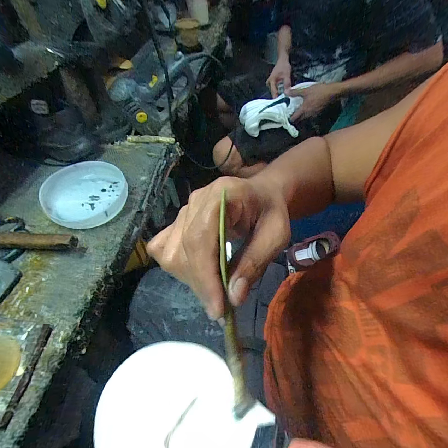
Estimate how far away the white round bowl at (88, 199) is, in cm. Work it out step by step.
Opposite edges: (38, 195), (128, 195)
Real span ≈ 17.2 cm
Span in the image = 128 − 38 = 90 px
Focal length ≈ 250 px
Distance from the camera = focal length × real span ÷ span in the image = 250 × 17.2 ÷ 90 = 47.8 cm
